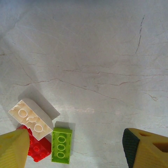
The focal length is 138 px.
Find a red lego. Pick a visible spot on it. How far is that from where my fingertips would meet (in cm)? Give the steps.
Where the fingertips would meet: at (76, 136), depth: about 9.3 cm
Red lego: at (37, 148), depth: about 21.4 cm
Forward = object depth - fingertip depth = 21.4 - 9.3 = 12.1 cm
Right of the fingertips: about -5.8 cm
Down from the fingertips: about 6.5 cm
Straight-line distance = sqrt(forward^2 + right^2 + down^2) = sqrt(12.1^2 + (-5.8)^2 + 6.5^2) = 14.9 cm
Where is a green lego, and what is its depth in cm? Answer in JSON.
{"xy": [61, 144], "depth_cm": 22.1}
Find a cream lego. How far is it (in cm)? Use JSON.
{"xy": [32, 119], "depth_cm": 20.2}
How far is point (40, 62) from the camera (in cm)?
19.5
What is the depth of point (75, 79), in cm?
19.8
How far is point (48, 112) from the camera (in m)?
0.219
